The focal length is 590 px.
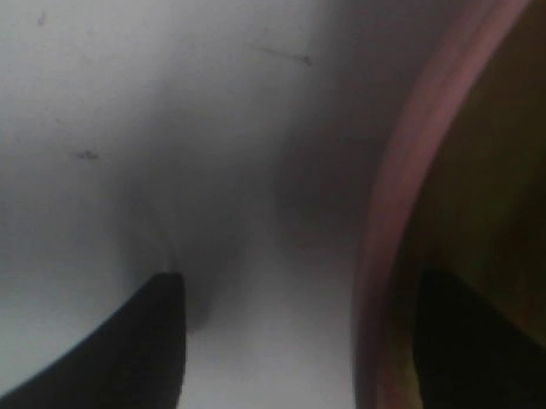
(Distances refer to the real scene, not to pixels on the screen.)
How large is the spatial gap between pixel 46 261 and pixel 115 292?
15 mm

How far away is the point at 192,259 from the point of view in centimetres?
12.7

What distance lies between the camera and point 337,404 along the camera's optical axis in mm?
150

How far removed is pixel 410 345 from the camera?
12.0 cm

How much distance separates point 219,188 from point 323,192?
21 mm

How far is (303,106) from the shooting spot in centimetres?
11.4

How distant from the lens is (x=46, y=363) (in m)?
0.14

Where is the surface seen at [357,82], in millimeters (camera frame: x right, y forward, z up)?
(16, 112, 24)

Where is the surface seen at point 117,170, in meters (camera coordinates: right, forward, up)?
(-0.030, 0.117, 0.007)

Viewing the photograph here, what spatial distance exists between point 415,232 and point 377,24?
39mm

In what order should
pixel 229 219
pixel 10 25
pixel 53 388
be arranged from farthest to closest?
pixel 229 219
pixel 10 25
pixel 53 388

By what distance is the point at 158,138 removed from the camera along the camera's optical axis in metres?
0.12

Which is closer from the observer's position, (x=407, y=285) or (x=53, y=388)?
(x=53, y=388)

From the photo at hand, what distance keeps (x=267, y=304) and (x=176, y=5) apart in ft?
0.22

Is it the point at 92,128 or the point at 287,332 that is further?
the point at 287,332

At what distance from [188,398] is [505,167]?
0.09 meters

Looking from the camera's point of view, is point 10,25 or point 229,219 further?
point 229,219

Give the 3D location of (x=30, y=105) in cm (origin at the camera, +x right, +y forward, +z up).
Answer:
(-4.4, 11.0, 1.8)

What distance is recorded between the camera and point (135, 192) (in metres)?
0.12

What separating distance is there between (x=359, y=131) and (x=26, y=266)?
73 millimetres

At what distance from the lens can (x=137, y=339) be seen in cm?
9.2

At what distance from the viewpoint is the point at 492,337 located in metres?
0.09

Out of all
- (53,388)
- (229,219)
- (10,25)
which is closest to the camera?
(53,388)
